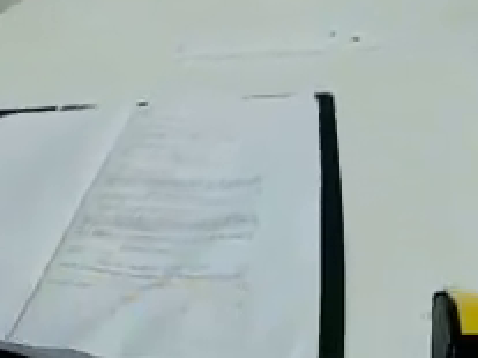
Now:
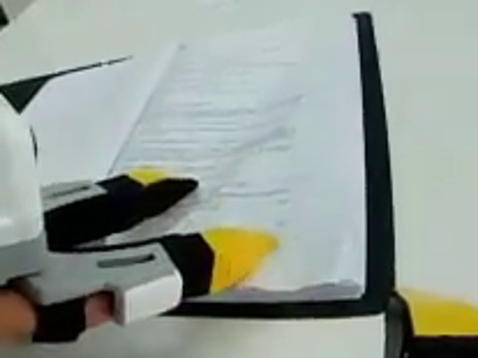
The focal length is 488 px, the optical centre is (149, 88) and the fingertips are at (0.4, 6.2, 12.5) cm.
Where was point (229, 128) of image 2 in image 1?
[188, 201]
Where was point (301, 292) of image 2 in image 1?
out of view
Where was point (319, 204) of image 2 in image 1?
[275, 291]
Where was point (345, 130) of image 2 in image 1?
[302, 218]
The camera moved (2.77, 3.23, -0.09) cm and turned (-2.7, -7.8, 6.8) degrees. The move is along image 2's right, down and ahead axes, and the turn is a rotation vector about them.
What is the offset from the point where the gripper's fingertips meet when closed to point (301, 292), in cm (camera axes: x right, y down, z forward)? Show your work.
Match in image 1: out of view, so can't triangulate
Depth by eye ≈ 21.7 cm
Right of the camera ≈ 7.5 cm
Down from the camera ≈ 10.0 cm
Offset = (right, down, depth) − fingertips = (7.5, 10.0, 21.7) − (0.4, 6.2, 12.5) = (7.1, 3.8, 9.2) cm
If I closed now, would that point be between the fingertips? no
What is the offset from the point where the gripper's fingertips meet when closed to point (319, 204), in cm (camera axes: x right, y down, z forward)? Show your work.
Match in image 1: (275, 291)
Lens distortion: too large to triangulate
Depth by eye ≈ 25.5 cm
Right of the camera ≈ 9.5 cm
Down from the camera ≈ 6.4 cm
Offset = (right, down, depth) − fingertips = (9.5, 6.4, 25.5) − (0.4, 6.2, 12.5) = (9.1, 0.2, 13.0) cm
If I closed now, would that point be between the fingertips? no
